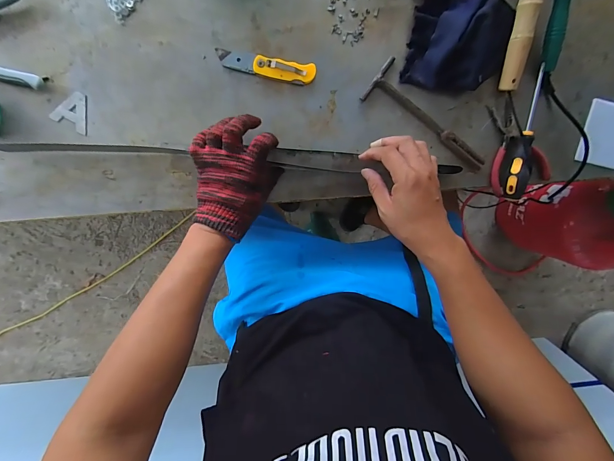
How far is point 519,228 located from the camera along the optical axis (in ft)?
3.772

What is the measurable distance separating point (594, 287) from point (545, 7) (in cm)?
151.3

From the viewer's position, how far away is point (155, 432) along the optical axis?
0.321m

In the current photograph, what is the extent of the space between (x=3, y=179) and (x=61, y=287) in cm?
99.3

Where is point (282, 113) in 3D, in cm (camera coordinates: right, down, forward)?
(-3.6, -17.8, 46.0)

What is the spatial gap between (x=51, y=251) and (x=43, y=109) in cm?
102.0

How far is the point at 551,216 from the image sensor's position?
0.971 m

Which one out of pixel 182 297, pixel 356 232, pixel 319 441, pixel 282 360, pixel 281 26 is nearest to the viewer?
pixel 319 441

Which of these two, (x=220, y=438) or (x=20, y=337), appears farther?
(x=20, y=337)

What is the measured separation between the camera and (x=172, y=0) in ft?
1.419

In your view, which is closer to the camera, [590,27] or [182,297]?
[182,297]

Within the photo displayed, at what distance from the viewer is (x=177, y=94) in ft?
1.476

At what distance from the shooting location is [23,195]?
45.9 centimetres

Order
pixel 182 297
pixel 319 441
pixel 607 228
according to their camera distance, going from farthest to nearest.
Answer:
pixel 607 228 > pixel 182 297 > pixel 319 441

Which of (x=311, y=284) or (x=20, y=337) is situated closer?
(x=311, y=284)

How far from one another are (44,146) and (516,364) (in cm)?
67.6

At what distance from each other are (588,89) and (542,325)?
133.9 centimetres

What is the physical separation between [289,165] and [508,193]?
0.356 m

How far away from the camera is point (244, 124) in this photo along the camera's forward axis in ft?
1.250

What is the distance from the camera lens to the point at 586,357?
132.8 centimetres

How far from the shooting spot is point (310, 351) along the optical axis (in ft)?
1.269

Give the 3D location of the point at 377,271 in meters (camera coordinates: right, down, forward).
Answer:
(0.126, 0.072, 0.535)

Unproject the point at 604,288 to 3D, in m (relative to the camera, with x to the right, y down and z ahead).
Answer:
(1.424, 0.274, 1.399)
